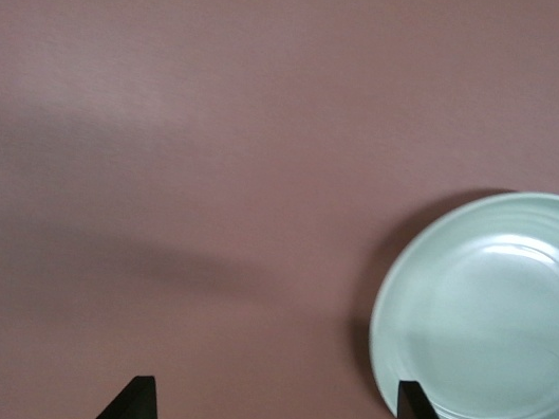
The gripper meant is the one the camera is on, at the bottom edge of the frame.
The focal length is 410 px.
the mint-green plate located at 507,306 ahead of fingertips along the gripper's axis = 0.132 m
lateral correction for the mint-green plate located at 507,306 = Right 0.158 m
